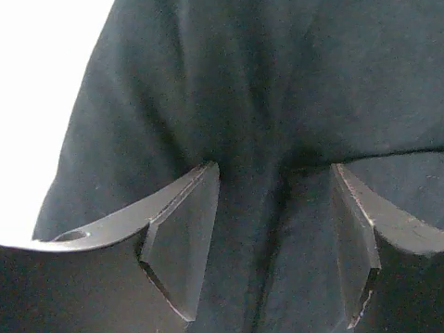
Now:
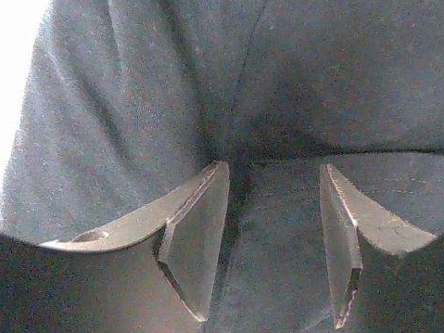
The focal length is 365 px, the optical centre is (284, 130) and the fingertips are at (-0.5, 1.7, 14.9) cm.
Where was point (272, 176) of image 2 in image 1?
[308, 182]
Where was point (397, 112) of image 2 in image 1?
[416, 117]
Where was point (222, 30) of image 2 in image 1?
[277, 46]
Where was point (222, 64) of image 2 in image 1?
[274, 76]
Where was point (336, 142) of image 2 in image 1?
[364, 147]
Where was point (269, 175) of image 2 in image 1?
[306, 181]
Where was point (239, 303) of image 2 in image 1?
[280, 308]
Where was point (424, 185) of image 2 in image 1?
[438, 180]
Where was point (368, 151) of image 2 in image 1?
[392, 153]
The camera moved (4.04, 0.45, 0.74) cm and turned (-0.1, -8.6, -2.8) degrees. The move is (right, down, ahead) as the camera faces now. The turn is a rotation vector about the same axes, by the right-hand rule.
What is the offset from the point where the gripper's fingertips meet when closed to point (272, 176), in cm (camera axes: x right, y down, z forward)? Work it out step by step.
In image 1: (308, 182)
Lens distortion: small
With the camera's turn undone = (308, 182) rotated by (0.1, 8.6, 2.8) degrees = (361, 185)
Disparity in x = 361 - 272 = 89 px
Pixels from centre = 361 - 284 = 77 px
Depth = (focal length * move right - pixels from centre * move ahead) / disparity = (365 * 4.04 - 77 * 0.74) / 89 = (1474.6 - 56.98) / 89 = 1417.62 / 89 = 15.9 cm
Right of the camera = (x - centre x) * depth / focal length = (272 - 284) * 15.9 / 365 = -0.5 cm
Down from the camera = (y - centre y) * depth / focal length = (176 - 130) * 15.9 / 365 = 2.0 cm
Offset = (right, down, depth) - fingertips = (-0.5, 2.0, 15.9) - (-0.5, 1.7, 14.9) = (0.0, 0.3, 1.0) cm
Would closing now pinch that exact spot? yes
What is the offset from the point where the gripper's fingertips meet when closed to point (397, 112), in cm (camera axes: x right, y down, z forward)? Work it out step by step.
In image 1: (416, 117)
Lens distortion: small
With the camera's turn undone = (416, 117) rotated by (0.1, 8.6, 2.8) degrees = (483, 124)
Disparity in x = 483 - 397 = 86 px
Pixels from centre = 483 - 284 = 199 px
Depth = (focal length * move right - pixels from centre * move ahead) / disparity = (365 * 4.04 - 199 * 0.74) / 86 = (1474.6 - 147.26) / 86 = 1327.34 / 86 = 15.4 cm
Right of the camera = (x - centre x) * depth / focal length = (397 - 284) * 15.4 / 365 = 4.8 cm
Down from the camera = (y - centre y) * depth / focal length = (112 - 130) * 15.4 / 365 = -0.8 cm
Offset = (right, down, depth) - fingertips = (4.8, -0.8, 15.4) - (-0.5, 1.7, 14.9) = (5.3, -2.5, 0.5) cm
Would closing now pinch that exact spot? no
